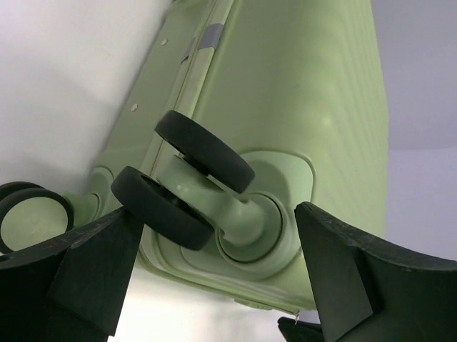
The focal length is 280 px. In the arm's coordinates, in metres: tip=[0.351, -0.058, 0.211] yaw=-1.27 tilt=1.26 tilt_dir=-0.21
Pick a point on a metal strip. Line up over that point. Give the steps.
Metal strip: pixel (213, 32)
Going straight down, the gripper lands at: (219, 205)
Offset right in the picture ~ 0.070 m (as if seen from straight overhead; perspective puts the point's pixel left of the landing spot)
Offset up in the picture ~ 0.153 m
Picture right, in the arm's axes = (cos(yaw), sin(yaw)) = (cos(-1.27), sin(-1.27)) = (0.296, -0.955)
Picture up, in the arm's axes = (-sin(yaw), cos(yaw)) = (0.955, 0.296)
Move = offset right * picture right + offset up * picture up = 0.070 * (0.296, -0.955) + 0.153 * (0.955, 0.296) = (0.167, -0.022) m
New position = tip + move = (0.351, -0.058) + (0.167, -0.022) = (0.518, -0.080) m
Length of the move = sqrt(0.167**2 + (-0.022)**2) = 0.168 m
Lined up before moving (within 0.02 m)? 0.168 >= 0.02, so no
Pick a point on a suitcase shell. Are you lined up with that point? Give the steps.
Suitcase shell: pixel (276, 76)
Going straight down, the gripper lands at: (219, 205)
Offset right in the picture ~ 0.055 m
Offset up in the picture ~ 0.089 m
Picture right, in the arm's axes = (cos(yaw), sin(yaw)) = (cos(-1.27), sin(-1.27)) = (0.296, -0.955)
Picture up, in the arm's axes = (-sin(yaw), cos(yaw)) = (0.955, 0.296)
Move = offset right * picture right + offset up * picture up = 0.055 * (0.296, -0.955) + 0.089 * (0.955, 0.296) = (0.101, -0.026) m
New position = tip + move = (0.351, -0.058) + (0.101, -0.026) = (0.452, -0.084) m
Length of the move = sqrt(0.101**2 + (-0.026)**2) = 0.104 m
Lined up (within 0.02 m)? 0.104 >= 0.02, so no
